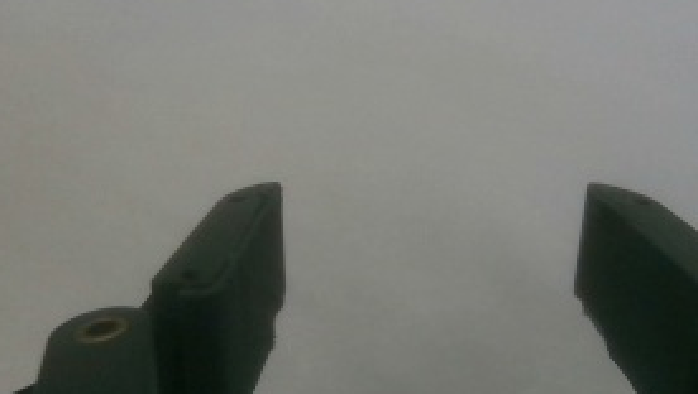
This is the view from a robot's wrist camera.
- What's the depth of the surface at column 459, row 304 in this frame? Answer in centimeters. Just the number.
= 16.4
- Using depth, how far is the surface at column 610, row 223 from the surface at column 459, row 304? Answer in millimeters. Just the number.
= 83
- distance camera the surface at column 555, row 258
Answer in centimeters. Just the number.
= 17.5
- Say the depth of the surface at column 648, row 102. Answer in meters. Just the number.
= 0.225
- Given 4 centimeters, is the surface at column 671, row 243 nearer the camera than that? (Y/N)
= N.
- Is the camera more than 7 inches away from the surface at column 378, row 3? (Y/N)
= Y.
